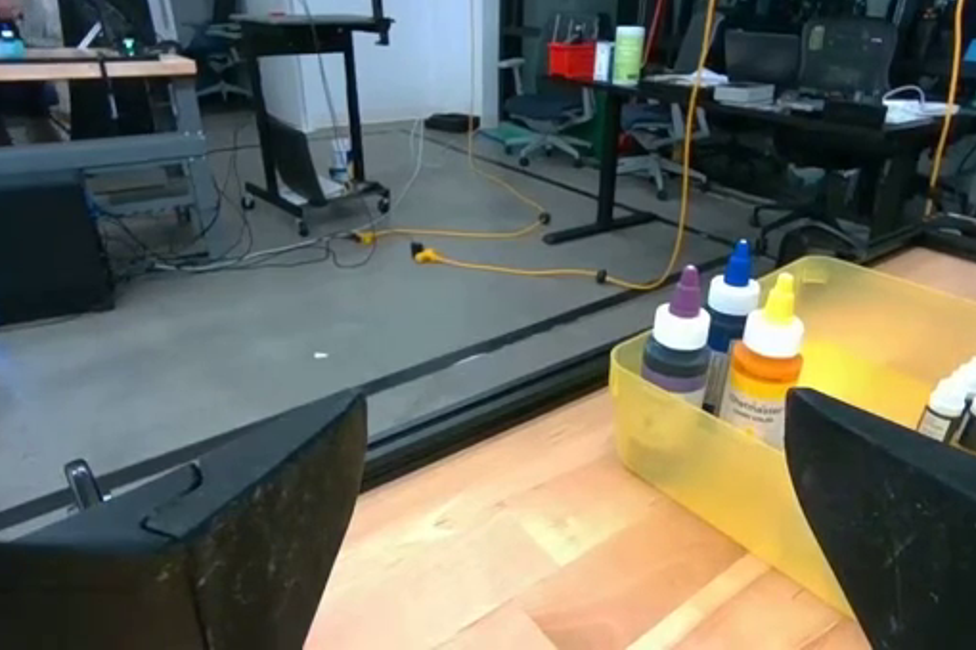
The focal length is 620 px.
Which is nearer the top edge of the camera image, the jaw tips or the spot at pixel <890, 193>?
the spot at pixel <890, 193>
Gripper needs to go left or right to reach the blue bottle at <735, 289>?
right
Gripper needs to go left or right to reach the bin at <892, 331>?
right
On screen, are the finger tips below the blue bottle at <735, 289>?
yes
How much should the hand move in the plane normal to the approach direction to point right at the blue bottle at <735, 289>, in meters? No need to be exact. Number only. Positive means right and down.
(0.11, 0.05)
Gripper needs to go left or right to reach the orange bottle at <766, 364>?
right
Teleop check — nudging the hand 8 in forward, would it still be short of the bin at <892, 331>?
yes
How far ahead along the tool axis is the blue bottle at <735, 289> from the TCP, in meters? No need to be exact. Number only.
0.23
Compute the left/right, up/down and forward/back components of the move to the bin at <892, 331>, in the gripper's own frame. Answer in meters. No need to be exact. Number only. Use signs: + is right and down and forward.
(0.26, 0.11, 0.33)
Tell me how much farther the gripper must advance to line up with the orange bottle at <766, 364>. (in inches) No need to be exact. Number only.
7
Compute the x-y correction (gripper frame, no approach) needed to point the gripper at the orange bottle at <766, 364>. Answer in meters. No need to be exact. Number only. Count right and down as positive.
(0.11, 0.07)
